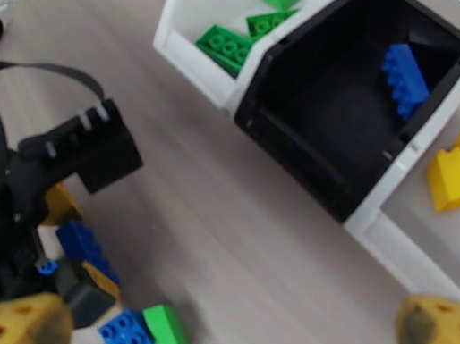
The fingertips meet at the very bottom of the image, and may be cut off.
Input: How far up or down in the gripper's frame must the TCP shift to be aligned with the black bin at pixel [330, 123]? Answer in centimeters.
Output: down: 5.0 centimeters
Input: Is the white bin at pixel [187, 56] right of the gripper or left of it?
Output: left
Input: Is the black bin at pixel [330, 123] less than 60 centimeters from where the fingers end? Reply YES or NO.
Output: YES
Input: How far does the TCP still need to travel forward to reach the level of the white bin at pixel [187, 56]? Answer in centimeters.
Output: 26.8 centimeters
